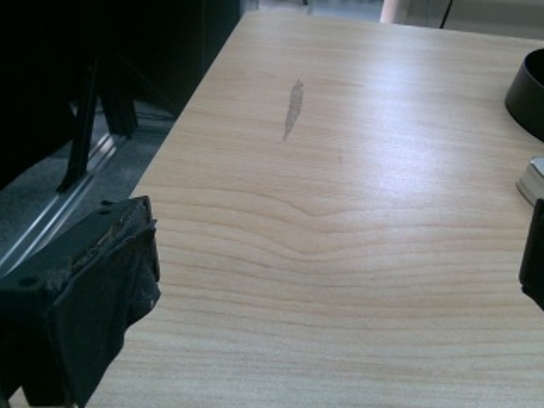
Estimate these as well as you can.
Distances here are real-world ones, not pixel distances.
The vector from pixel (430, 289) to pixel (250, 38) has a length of 31.0 centimetres.
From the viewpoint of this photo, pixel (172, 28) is 121.2 centimetres away.
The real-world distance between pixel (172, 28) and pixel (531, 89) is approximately 119.0 centimetres.
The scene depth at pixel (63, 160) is 127.4 centimetres.
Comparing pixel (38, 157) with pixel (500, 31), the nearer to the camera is pixel (38, 157).
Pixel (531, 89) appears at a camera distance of 24.8 centimetres.
